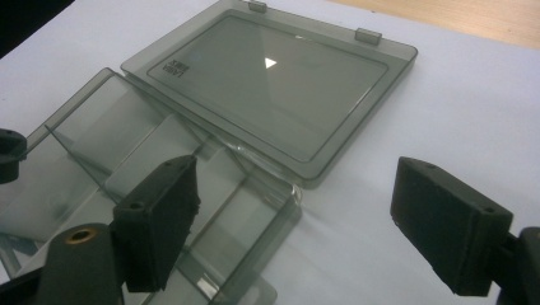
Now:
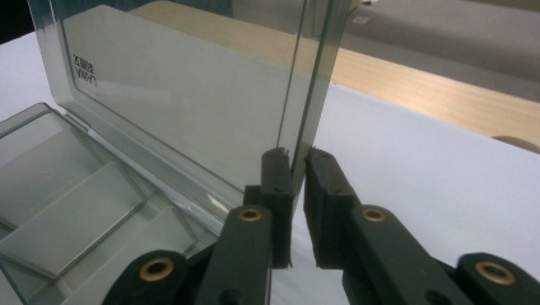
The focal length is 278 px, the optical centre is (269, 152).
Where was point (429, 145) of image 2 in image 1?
[475, 70]
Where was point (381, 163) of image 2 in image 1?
[419, 94]
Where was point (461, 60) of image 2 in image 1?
out of view
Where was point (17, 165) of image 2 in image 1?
[101, 124]
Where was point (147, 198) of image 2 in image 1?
[203, 143]
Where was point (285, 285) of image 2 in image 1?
[324, 208]
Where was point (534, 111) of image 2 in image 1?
out of view
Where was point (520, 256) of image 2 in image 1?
out of view
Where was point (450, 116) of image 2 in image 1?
[508, 32]
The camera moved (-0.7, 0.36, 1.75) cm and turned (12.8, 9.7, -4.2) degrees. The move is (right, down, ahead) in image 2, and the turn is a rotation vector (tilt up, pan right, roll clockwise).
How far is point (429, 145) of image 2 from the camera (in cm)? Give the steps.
In image 1: (475, 70)
Lens distortion: small
Corrected for the turn = (475, 70) rotated by (-12.8, -9.7, 4.2) degrees = (407, 151)
Parallax in x = 407 − 429 = -22 px
Pixels from centre = 407 − 269 = 138 px
Depth = (focal length × move right − pixels from centre × move ahead) ÷ parallax = (278 × (-0.7) − 138 × 1.75) ÷ (-22) = (-194.6 − 241.5) ÷ (-22) = -436.1 ÷ (-22) = 19.8 cm
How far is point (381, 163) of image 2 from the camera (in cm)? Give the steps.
In image 1: (419, 94)
Lens distortion: small
Corrected for the turn = (419, 94) rotated by (-12.8, -9.7, 4.2) degrees = (362, 167)
Parallax in x = 362 − 381 = -19 px
Pixels from centre = 362 − 269 = 93 px
Depth = (focal length × move right − pixels from centre × move ahead) ÷ parallax = (278 × (-0.7) − 93 × 1.75) ÷ (-19) = (-194.6 − 162.75) ÷ (-19) = -357.35 ÷ (-19) = 18.8 cm
